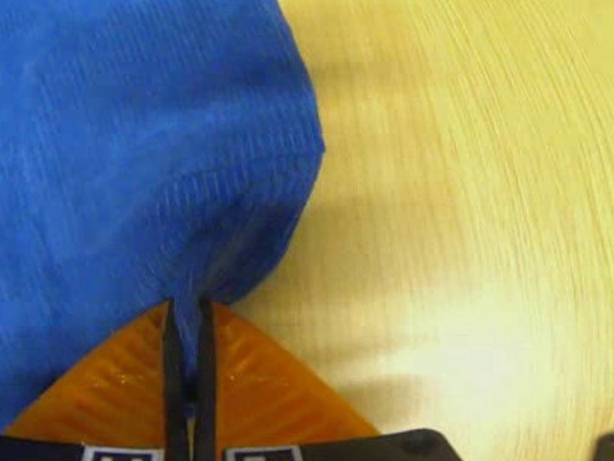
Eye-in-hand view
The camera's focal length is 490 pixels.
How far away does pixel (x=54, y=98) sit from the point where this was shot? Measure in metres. 0.183 metres
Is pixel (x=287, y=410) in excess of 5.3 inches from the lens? No
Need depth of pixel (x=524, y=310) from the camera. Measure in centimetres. 18.2 centimetres
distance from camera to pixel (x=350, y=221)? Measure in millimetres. 190 millimetres
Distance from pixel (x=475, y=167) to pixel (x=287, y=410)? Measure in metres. 0.139 metres
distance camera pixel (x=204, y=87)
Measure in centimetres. 18.6 centimetres
